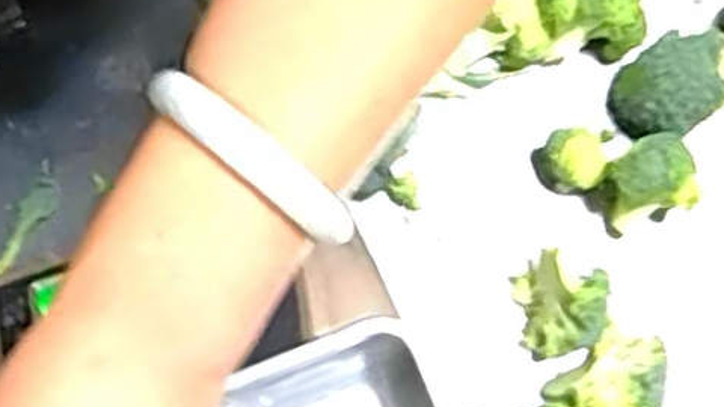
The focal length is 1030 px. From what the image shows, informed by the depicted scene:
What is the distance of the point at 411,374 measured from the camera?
0.38 m

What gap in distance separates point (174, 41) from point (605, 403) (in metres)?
0.28

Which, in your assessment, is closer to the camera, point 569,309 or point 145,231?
point 145,231

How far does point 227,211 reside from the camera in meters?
0.28

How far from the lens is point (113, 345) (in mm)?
281

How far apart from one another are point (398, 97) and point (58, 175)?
28.0 centimetres

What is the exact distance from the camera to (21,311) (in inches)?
18.35

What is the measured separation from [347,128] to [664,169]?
247 millimetres

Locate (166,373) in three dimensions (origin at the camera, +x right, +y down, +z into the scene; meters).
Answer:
(-0.055, 0.048, 0.290)

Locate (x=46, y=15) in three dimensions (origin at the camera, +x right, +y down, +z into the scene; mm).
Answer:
(-121, -72, 393)

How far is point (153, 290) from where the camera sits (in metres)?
0.28

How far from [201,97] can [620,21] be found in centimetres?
29.1

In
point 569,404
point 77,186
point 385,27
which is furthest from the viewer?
point 77,186

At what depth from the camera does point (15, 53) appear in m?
0.53

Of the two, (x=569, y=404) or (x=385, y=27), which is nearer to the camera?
(x=385, y=27)

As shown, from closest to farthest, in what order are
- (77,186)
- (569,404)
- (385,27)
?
(385,27) → (569,404) → (77,186)

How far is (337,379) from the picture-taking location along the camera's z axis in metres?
0.38

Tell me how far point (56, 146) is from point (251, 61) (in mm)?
270

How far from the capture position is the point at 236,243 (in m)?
0.28

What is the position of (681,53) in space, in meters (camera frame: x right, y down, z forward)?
(0.154, -0.073, 0.497)

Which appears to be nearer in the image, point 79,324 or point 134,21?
point 79,324

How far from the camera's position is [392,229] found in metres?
0.52

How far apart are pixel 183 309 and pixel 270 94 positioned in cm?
6.5
